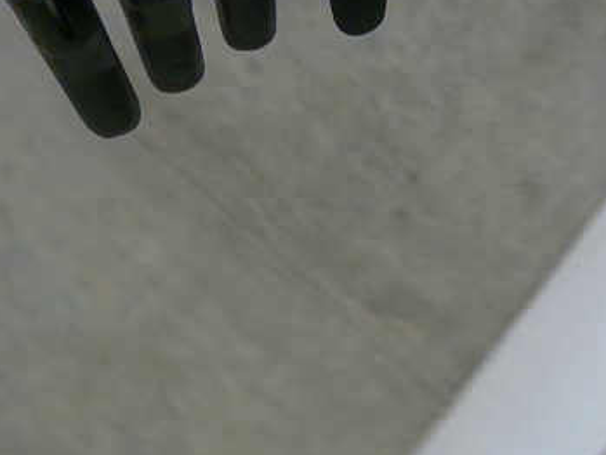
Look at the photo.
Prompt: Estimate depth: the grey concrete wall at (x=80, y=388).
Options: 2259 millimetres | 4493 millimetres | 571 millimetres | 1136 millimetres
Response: 571 millimetres

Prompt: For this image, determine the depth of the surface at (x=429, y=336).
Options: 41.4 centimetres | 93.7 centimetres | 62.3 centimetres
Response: 62.3 centimetres

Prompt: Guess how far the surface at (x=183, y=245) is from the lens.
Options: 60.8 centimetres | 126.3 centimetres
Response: 60.8 centimetres

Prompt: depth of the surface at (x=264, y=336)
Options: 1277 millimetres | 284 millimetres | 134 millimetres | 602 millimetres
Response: 602 millimetres

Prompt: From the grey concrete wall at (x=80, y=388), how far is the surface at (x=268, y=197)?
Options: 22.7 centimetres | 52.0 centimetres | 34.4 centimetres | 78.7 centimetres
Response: 22.7 centimetres

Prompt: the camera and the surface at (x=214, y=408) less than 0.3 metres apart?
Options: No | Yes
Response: No

